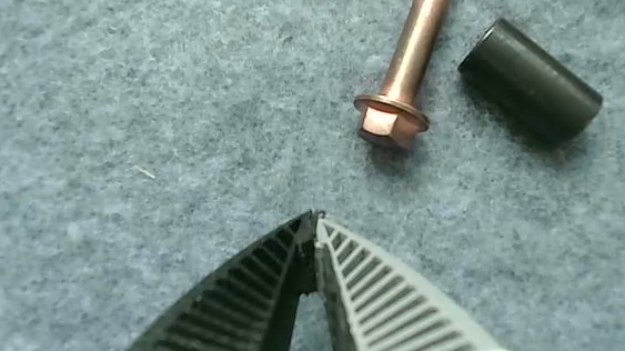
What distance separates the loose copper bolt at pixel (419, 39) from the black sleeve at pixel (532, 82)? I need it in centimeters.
3.1 centimeters
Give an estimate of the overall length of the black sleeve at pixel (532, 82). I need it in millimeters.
34 millimeters
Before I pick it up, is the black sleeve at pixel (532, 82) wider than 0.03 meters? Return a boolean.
false
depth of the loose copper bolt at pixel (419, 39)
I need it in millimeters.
134 millimeters
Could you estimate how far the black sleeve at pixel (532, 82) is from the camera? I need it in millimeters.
127 millimeters
